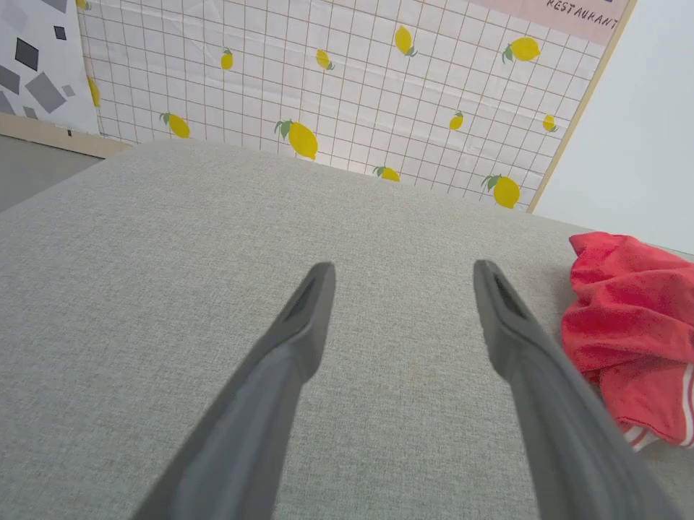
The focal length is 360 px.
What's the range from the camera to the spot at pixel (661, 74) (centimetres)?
About 82.0cm
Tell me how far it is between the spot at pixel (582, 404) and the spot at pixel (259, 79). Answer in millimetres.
About 980mm
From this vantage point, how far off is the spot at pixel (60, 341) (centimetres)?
About 21.2cm
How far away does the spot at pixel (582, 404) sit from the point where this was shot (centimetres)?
About 5.7cm
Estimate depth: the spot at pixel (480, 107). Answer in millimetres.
About 826mm
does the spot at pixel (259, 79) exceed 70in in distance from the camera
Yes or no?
No
